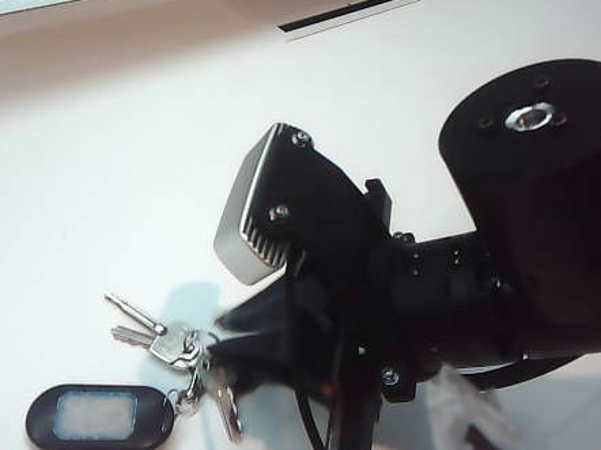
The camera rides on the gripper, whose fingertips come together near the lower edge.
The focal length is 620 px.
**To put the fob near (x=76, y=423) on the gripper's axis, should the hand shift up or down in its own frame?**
down

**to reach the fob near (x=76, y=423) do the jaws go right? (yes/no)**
No

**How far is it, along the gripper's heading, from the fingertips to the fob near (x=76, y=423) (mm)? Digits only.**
136

